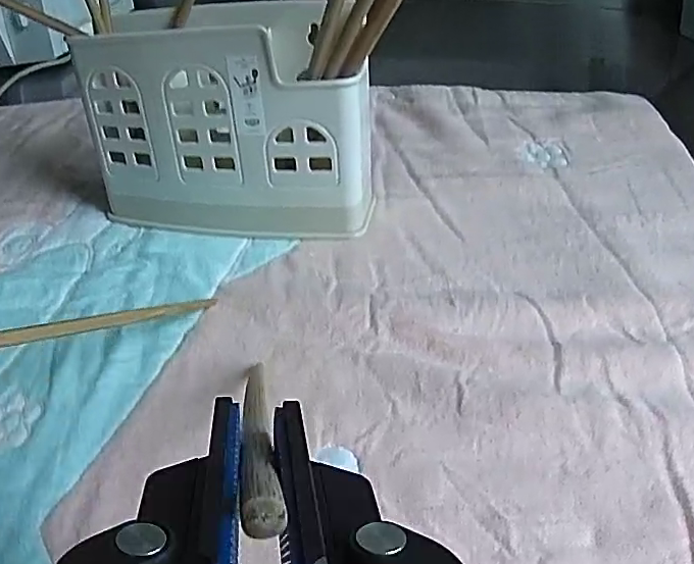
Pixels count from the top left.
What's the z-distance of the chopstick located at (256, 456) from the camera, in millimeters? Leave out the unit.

111

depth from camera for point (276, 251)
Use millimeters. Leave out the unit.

405

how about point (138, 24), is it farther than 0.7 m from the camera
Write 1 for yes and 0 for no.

0

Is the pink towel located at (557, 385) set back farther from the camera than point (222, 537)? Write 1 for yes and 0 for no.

1

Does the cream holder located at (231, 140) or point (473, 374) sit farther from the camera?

cream holder located at (231, 140)

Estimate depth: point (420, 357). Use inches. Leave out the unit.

12.8

